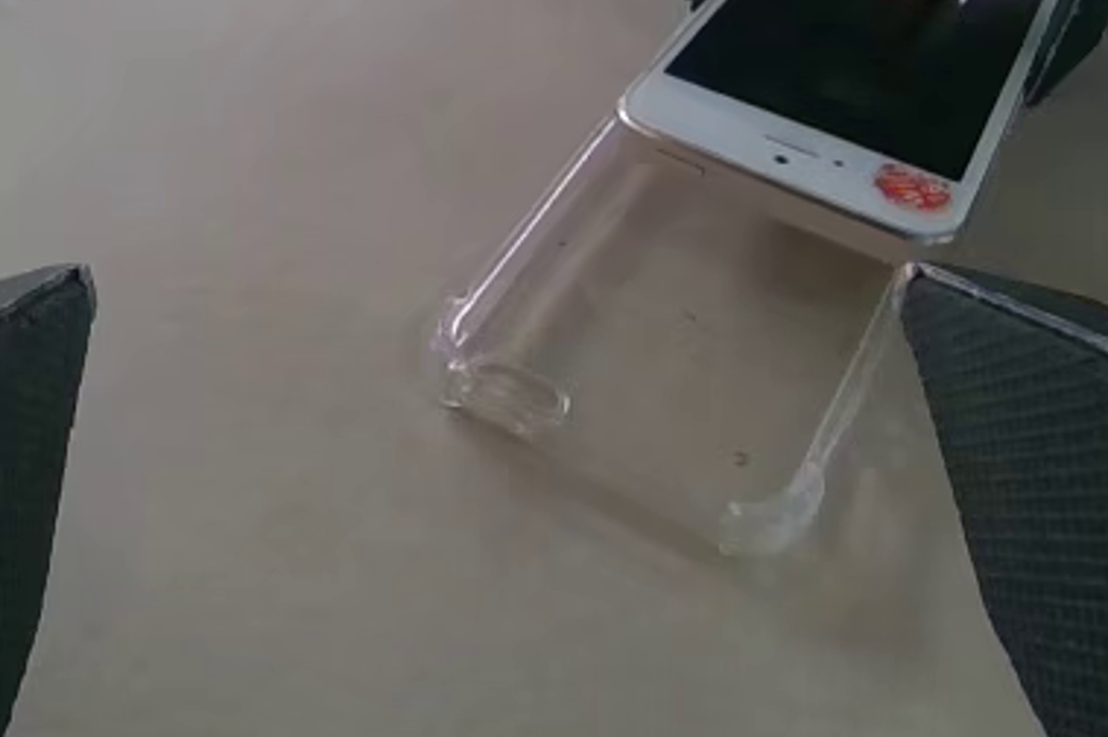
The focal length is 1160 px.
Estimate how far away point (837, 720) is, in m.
0.141
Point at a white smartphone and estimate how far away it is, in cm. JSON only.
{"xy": [855, 65], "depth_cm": 19.4}
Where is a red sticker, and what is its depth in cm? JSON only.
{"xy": [907, 188], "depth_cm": 17.3}
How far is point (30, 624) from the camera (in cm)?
8.6
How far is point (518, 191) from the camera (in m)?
0.204
